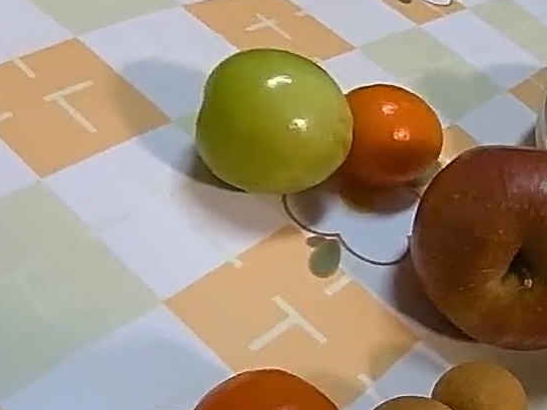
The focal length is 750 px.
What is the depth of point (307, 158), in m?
0.22
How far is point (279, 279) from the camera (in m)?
0.22
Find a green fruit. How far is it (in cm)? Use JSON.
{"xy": [273, 129], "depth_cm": 21.4}
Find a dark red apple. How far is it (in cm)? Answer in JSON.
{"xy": [518, 241], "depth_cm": 20.1}
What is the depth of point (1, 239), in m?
0.20
